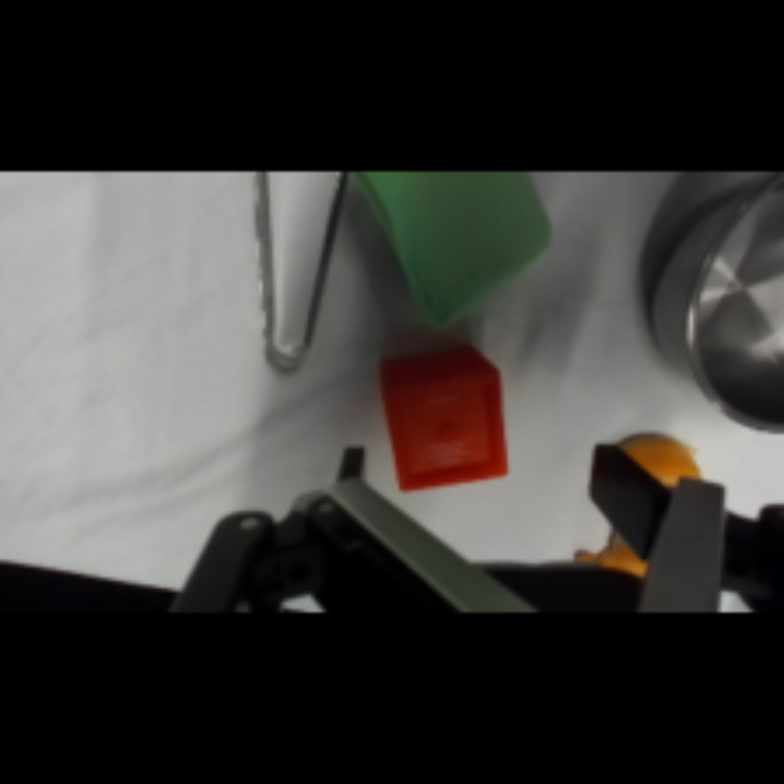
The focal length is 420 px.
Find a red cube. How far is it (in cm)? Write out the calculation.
Position in the image: (446, 414)
Edge pixels: (435, 352), (454, 480)
Apparent size = √((454 - 435)² + (480 - 352)²) = 129 px
True size ≈ 6.8 cm
Depth = focal length × true size / apparent size = 420 × 6.8 / 129 = 22.1 cm
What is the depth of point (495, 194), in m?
0.184
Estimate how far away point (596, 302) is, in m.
0.237
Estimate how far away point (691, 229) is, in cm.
21.6
